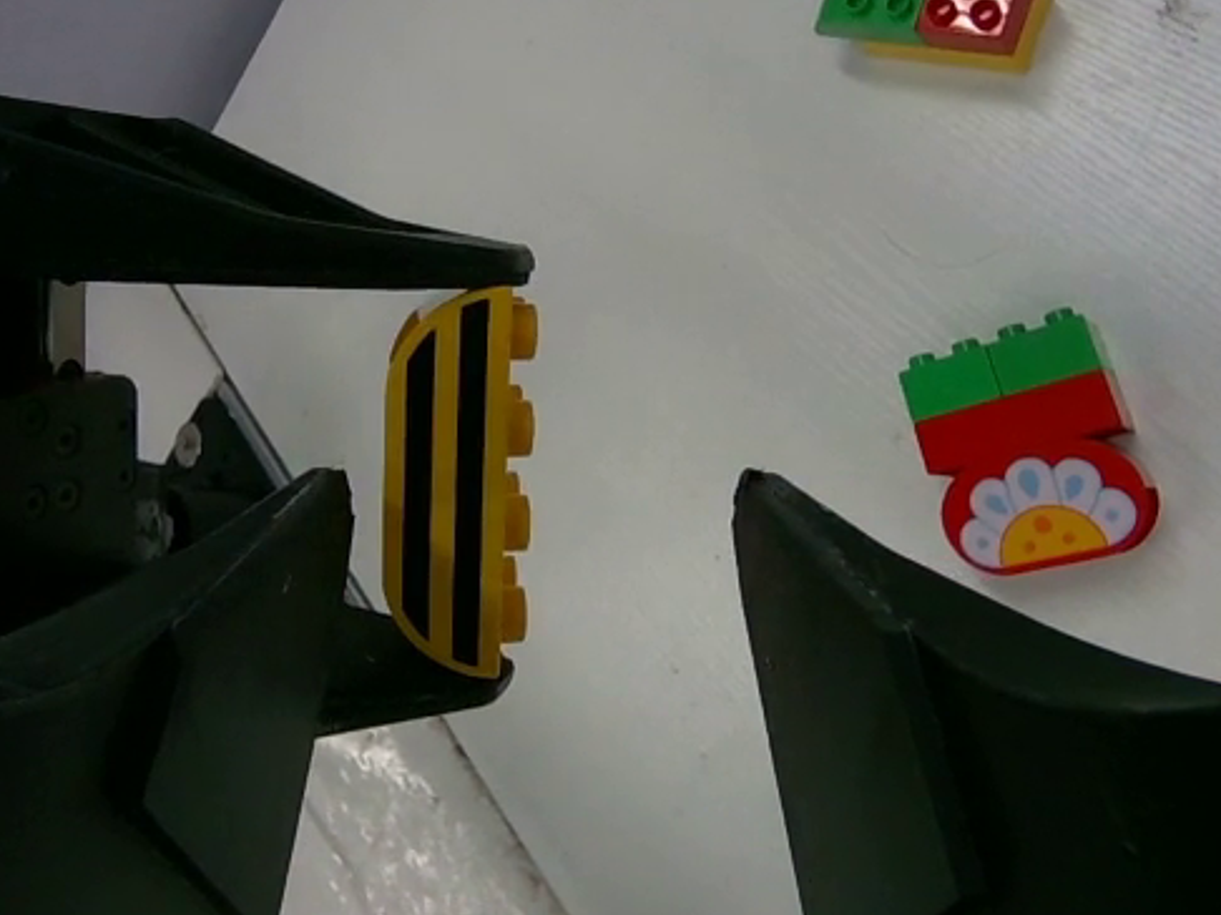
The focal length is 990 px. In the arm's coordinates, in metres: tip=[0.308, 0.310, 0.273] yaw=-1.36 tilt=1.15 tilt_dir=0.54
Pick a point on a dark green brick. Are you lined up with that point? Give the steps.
Dark green brick: at (875, 1)
Going straight down, the gripper lands at: (964, 515)
Offset right in the picture ≈ -0.014 m
Offset up in the picture ≈ 0.190 m
Picture right, in the arm's axes = (cos(yaw), sin(yaw)) = (cos(-1.36), sin(-1.36)) = (0.209, -0.978)
Picture up, in the arm's axes = (-sin(yaw), cos(yaw)) = (0.978, 0.209)
Move = offset right × picture right + offset up × picture up = -0.014 × (0.209, -0.978) + 0.190 × (0.978, 0.209) = (0.183, 0.053) m
New position = tip + move = (0.308, 0.310) + (0.183, 0.053) = (0.491, 0.363) m
Length of the move = √(0.183² + 0.053²) = 0.191 m
Lined up (within 0.02 m)? 0.191 ≥ 0.02, so no
